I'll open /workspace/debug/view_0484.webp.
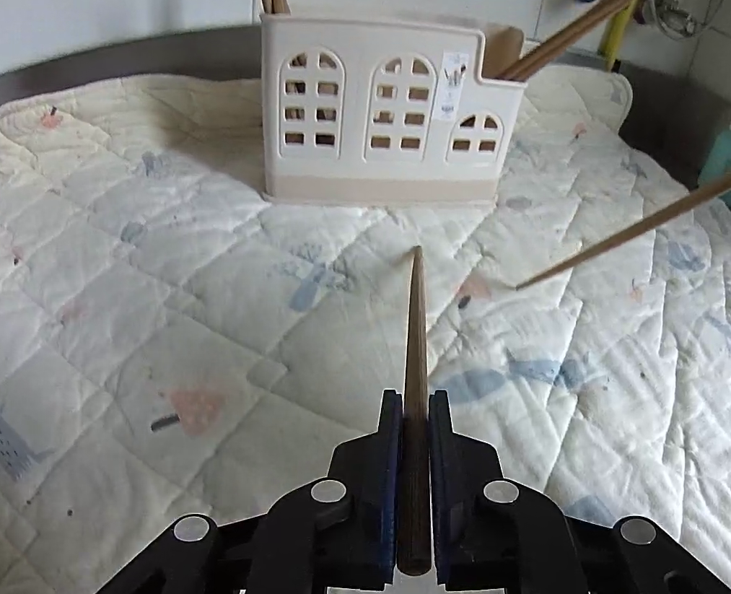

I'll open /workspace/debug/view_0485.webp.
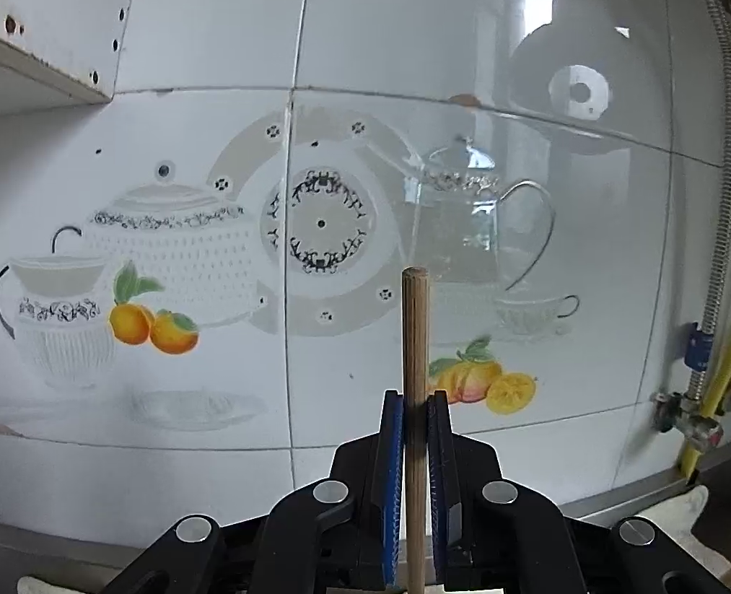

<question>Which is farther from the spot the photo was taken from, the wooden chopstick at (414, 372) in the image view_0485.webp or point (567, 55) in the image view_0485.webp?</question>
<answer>Point (567, 55) in the image view_0485.webp</answer>
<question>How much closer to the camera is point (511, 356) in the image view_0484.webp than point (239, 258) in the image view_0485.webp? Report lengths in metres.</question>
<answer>0.045 meters</answer>
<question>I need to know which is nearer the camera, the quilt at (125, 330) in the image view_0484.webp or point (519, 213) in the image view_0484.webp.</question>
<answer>The quilt at (125, 330) in the image view_0484.webp</answer>
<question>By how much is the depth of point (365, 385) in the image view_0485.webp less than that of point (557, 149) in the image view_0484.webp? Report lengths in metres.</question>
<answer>0.147 meters</answer>
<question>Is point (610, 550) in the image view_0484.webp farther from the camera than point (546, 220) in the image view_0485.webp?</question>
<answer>No</answer>
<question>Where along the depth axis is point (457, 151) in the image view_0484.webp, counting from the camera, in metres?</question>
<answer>0.320 meters</answer>
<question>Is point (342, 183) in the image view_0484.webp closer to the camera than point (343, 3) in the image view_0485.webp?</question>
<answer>No</answer>
